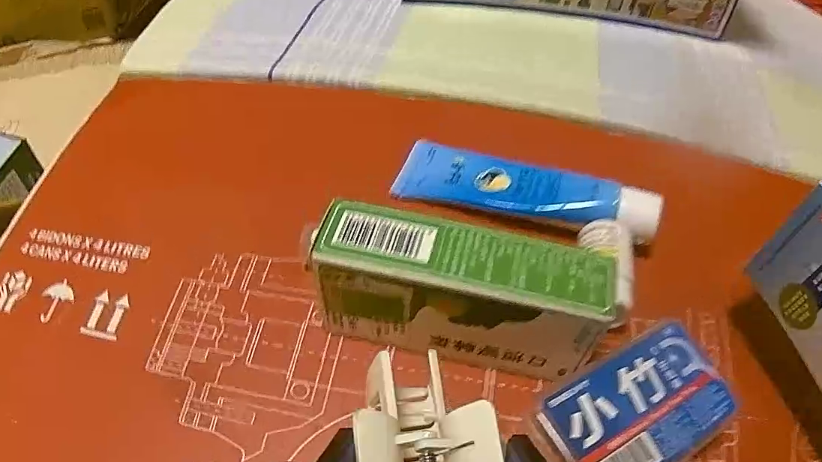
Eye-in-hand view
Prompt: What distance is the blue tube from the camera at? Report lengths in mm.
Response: around 297 mm

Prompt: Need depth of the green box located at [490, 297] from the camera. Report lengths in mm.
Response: around 200 mm

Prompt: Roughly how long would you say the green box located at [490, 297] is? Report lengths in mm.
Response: around 113 mm

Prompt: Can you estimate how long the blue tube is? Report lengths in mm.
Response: around 118 mm

